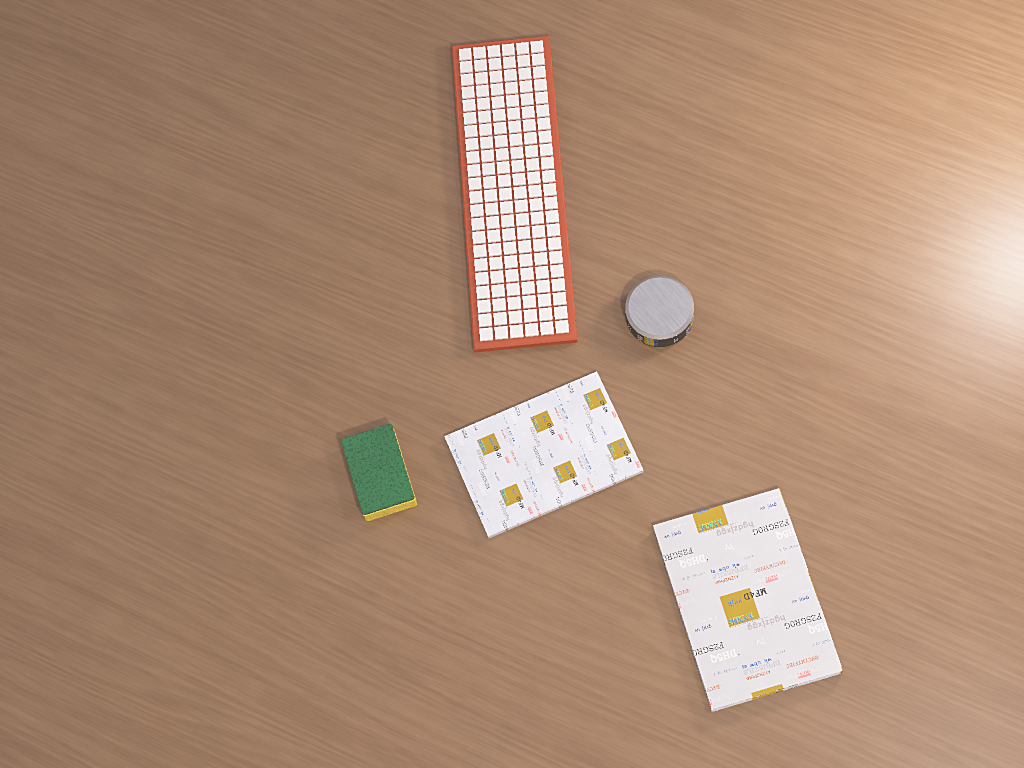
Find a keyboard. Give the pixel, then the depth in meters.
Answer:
(513, 195), 2.603 meters

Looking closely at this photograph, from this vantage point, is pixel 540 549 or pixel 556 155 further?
pixel 556 155

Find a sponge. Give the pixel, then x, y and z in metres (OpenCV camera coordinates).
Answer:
[378, 472], at (-0.162, 0.107, 2.467)

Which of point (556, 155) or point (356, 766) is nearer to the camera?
point (356, 766)

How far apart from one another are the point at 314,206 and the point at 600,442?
496mm

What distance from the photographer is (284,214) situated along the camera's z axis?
2.635 meters

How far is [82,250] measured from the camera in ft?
8.658

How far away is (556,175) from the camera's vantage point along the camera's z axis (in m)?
2.608

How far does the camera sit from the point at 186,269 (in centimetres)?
261.8

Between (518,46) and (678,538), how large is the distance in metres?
0.701

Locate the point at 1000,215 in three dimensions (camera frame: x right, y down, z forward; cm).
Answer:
(61.4, -21.2, 255.6)

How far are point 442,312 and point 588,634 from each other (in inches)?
17.91

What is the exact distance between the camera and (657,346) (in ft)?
8.278

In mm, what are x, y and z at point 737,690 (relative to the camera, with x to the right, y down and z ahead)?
(261, 355, 2358)

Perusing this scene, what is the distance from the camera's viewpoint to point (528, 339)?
253.2 cm

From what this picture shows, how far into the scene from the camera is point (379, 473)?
2466 mm

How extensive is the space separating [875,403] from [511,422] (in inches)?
17.53

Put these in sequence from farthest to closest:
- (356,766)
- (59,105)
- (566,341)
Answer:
1. (59,105)
2. (566,341)
3. (356,766)

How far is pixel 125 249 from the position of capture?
2.635 metres
